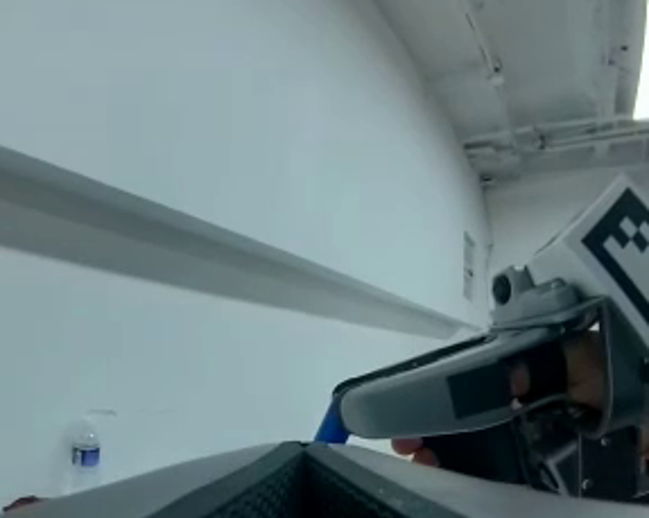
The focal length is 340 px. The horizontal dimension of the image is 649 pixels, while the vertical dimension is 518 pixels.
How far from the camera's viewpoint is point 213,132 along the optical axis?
2.538 ft

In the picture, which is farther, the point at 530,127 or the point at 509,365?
the point at 530,127

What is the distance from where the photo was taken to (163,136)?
66.2 centimetres

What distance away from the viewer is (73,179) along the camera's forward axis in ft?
1.782

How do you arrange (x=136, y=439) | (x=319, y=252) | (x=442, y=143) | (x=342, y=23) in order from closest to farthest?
(x=136, y=439)
(x=319, y=252)
(x=342, y=23)
(x=442, y=143)

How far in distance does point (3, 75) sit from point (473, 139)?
3263mm

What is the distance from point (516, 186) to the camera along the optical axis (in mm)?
3510

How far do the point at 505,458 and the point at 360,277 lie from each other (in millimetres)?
1108

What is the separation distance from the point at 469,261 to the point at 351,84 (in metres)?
1.934

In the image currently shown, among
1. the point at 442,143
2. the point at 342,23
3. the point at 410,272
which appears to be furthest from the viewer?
the point at 442,143

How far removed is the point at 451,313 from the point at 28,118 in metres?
2.337

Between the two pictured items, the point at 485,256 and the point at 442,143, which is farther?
the point at 485,256

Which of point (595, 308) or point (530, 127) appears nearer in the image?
point (595, 308)

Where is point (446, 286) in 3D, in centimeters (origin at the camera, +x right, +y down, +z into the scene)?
(80.0, 17.2, 219.0)

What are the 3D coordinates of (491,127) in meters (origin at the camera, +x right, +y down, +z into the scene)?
(1.457, -1.140, 2.772)

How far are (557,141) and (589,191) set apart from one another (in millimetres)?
830

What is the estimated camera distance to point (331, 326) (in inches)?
53.63

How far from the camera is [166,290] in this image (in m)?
0.801

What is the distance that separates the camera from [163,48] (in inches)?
26.34

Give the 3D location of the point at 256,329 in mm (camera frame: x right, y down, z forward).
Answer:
(-212, 221, 1042)

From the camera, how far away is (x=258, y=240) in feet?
2.878

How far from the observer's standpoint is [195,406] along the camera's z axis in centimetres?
84.7

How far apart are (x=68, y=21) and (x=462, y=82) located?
8.102 ft
